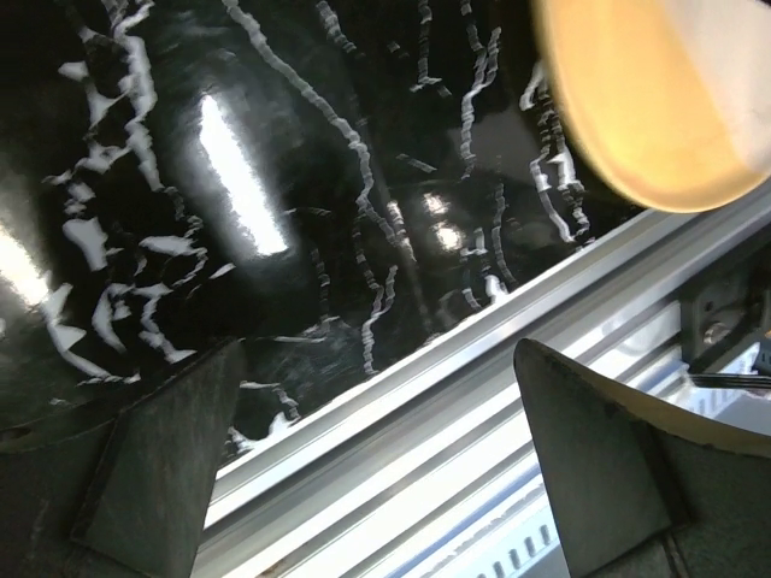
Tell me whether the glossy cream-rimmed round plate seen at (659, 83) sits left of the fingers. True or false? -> False
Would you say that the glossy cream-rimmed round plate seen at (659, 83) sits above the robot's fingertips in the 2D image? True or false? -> True
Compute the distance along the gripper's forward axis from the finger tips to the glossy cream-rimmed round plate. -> 10.6 centimetres
